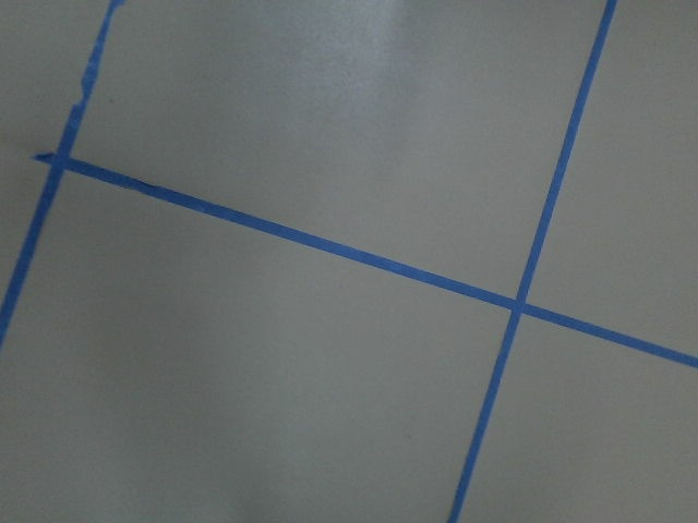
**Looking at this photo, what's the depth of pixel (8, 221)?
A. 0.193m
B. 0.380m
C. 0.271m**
B

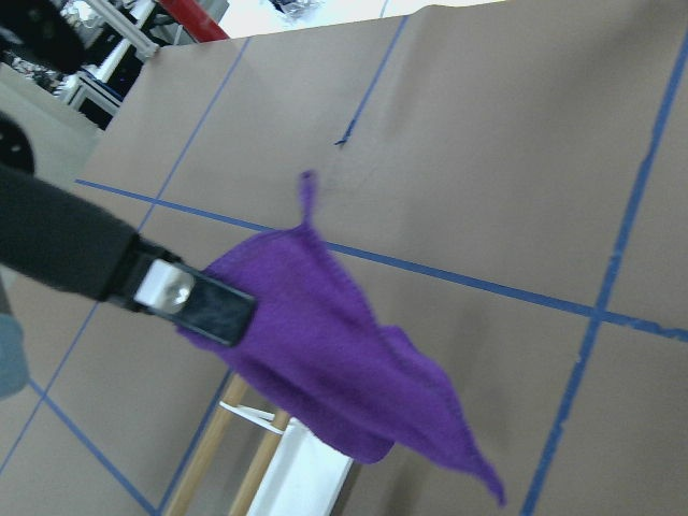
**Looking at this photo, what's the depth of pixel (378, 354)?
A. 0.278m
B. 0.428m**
A

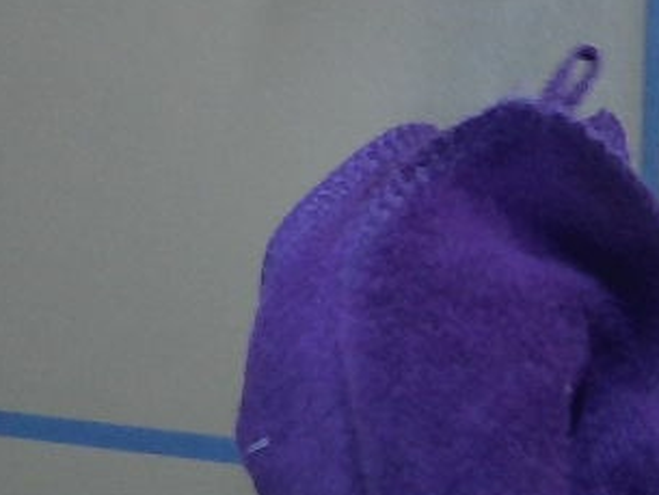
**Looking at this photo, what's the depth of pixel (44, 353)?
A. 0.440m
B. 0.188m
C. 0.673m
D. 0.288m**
A

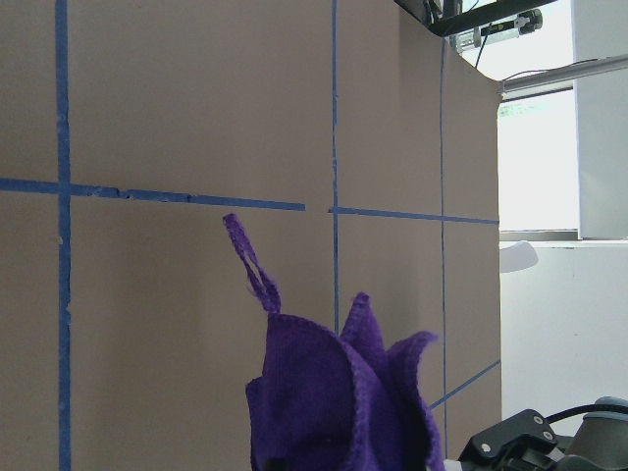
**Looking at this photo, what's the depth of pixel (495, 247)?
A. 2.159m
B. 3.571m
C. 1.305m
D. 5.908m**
C

